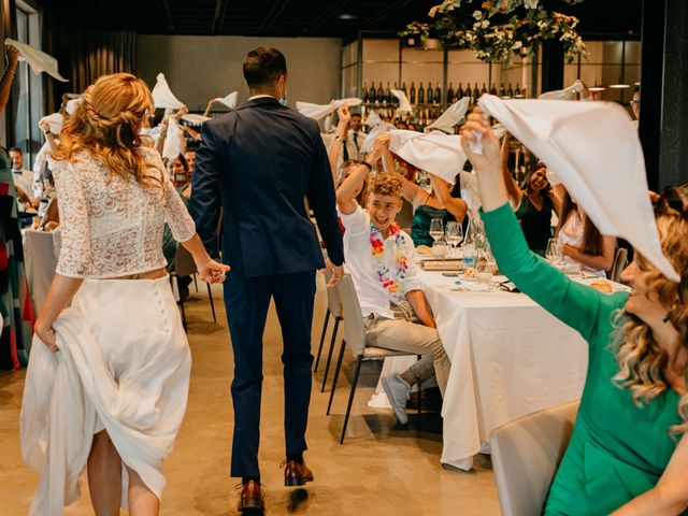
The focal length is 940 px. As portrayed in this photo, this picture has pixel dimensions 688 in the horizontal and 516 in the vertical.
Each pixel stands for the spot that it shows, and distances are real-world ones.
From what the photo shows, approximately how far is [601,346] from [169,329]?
137 centimetres

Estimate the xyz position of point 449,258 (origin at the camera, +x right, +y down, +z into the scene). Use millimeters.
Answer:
(600, 3, 5312)

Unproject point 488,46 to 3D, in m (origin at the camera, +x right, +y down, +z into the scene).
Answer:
(1.03, -1.50, 6.64)

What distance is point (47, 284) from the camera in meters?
5.84

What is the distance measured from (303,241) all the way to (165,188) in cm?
78

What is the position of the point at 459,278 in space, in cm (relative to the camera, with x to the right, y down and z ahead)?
(58, 11, 471)

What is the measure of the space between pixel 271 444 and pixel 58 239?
2.05 meters

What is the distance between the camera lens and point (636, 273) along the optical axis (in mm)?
1824

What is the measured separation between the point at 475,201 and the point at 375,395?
2181 millimetres

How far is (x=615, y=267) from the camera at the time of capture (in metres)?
5.03

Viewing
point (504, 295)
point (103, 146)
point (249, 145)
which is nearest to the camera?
point (103, 146)

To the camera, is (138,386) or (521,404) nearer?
(138,386)

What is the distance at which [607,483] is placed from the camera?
1.87 m

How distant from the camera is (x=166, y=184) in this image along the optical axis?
2865 mm

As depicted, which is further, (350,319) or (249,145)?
(350,319)

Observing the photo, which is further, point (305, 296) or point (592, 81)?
point (592, 81)

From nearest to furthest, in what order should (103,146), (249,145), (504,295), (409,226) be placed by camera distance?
(103,146), (249,145), (504,295), (409,226)

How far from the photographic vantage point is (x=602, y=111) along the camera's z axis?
5.23ft

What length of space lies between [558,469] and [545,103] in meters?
0.80

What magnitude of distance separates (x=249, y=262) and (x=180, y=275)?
138 inches

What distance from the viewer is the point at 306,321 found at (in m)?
3.58

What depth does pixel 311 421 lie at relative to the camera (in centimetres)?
479

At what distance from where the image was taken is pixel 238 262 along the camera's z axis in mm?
3469
